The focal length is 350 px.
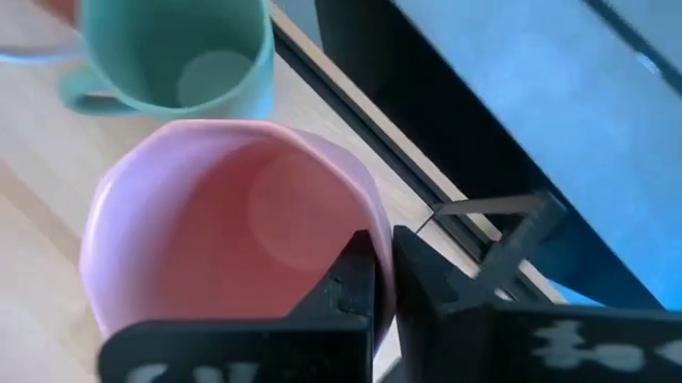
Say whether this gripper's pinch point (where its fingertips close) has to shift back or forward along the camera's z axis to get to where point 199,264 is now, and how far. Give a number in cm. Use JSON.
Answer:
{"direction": "forward", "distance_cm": 2.2}

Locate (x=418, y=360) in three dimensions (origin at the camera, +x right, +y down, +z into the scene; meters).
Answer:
(0.015, 0.032, 0.067)

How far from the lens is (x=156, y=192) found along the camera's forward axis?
0.111 metres

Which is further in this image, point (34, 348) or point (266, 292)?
point (34, 348)

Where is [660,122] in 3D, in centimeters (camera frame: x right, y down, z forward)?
(107.2, -23.8, 116.7)

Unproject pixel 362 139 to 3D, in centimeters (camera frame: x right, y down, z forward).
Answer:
(1.5, -4.0, 26.3)

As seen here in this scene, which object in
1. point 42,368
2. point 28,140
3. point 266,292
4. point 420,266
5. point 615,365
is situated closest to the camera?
point 615,365

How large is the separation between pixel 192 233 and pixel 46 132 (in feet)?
0.686

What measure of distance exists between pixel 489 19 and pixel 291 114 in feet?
3.817

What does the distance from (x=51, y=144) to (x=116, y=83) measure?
0.441ft

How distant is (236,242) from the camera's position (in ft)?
0.474

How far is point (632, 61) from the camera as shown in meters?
1.182

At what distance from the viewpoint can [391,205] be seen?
0.854 feet

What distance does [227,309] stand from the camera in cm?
12.8

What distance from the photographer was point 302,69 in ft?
0.893

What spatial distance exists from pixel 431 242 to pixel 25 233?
1.110 feet

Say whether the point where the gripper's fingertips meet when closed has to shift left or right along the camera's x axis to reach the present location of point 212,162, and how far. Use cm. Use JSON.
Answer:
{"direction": "left", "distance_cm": 5.7}

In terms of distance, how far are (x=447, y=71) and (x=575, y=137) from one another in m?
0.922

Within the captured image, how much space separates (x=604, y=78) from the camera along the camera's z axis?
1170 millimetres

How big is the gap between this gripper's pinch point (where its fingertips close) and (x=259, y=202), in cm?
6.2

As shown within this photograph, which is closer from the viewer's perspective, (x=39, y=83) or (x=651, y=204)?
(x=39, y=83)

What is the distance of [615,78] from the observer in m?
1.172

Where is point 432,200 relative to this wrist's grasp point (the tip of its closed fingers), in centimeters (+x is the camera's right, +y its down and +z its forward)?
(5.8, -1.3, 16.0)

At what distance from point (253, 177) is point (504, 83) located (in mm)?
1199

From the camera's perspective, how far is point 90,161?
0.251 m

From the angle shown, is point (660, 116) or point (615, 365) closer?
point (615, 365)

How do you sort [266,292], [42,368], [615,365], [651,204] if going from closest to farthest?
[615,365] → [266,292] → [42,368] → [651,204]
